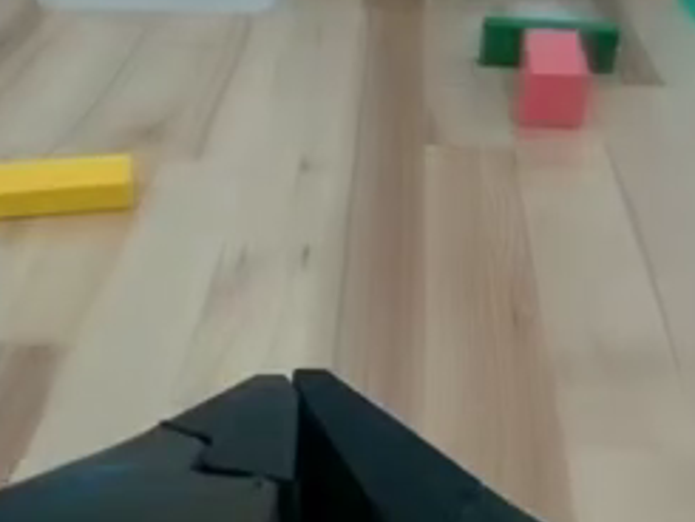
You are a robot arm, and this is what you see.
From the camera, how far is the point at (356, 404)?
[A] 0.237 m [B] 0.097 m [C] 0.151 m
[B] 0.097 m
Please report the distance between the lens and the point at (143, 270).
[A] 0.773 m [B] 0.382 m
[B] 0.382 m
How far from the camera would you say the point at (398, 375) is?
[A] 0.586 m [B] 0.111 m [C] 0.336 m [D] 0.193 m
[C] 0.336 m
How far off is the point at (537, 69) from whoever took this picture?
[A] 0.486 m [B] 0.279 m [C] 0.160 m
[A] 0.486 m
